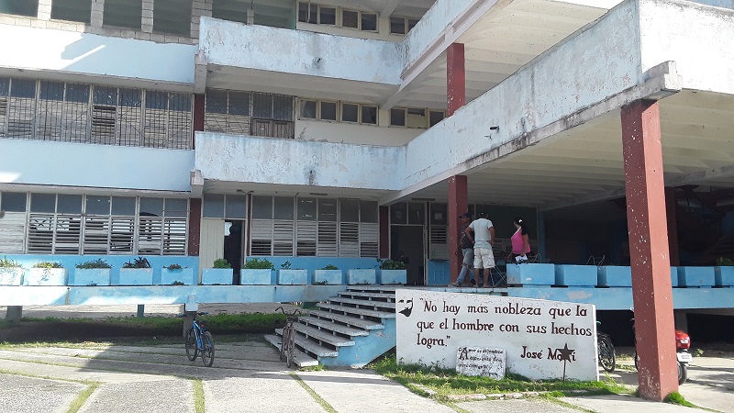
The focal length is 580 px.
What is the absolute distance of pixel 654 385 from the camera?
7117mm

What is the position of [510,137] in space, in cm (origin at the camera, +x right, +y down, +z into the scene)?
(260, -126, 1055)

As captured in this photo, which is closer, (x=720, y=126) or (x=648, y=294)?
(x=648, y=294)

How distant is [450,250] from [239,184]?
6123 mm

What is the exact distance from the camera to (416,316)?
9250 mm

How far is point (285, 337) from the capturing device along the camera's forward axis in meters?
10.6

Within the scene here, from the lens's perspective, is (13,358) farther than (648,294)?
Yes

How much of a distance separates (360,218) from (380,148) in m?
2.75

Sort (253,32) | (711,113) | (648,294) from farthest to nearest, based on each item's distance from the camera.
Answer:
(253,32) → (711,113) → (648,294)

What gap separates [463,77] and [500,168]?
220 centimetres

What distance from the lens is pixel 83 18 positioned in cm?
1744

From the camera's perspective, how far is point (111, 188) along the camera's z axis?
51.4 feet

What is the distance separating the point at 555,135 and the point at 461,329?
11.3 ft

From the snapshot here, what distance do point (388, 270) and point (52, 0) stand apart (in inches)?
492

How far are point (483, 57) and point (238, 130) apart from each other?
734 centimetres

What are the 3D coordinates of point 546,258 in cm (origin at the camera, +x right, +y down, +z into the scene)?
(597, 173, 1938)

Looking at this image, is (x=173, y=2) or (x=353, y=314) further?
(x=173, y=2)

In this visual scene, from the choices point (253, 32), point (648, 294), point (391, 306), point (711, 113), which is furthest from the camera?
point (253, 32)

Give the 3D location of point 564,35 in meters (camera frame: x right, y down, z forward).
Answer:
(4.30, -3.72, 12.66)

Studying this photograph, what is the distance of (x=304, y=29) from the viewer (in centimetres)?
1759

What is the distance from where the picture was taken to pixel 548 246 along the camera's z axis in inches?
788

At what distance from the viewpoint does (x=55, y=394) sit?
25.4 feet

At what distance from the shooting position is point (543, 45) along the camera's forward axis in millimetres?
13094
